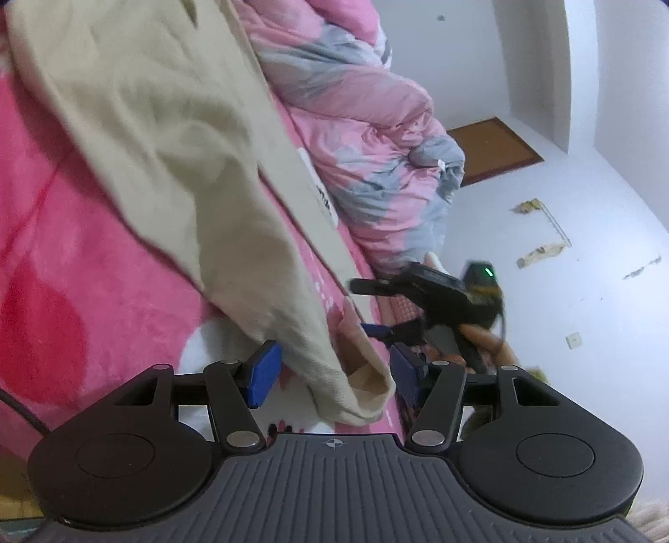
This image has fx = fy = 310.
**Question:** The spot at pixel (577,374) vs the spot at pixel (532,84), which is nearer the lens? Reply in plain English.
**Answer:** Looks like the spot at pixel (577,374).

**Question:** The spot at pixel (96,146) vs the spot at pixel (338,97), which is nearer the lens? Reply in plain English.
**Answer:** Looks like the spot at pixel (96,146).

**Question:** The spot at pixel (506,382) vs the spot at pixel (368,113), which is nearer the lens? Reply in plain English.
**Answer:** Looks like the spot at pixel (506,382).

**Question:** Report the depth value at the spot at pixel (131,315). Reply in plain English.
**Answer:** About 0.112 meters from the camera.

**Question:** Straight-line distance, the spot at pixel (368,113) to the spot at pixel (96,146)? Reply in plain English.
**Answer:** 0.627 meters or so.

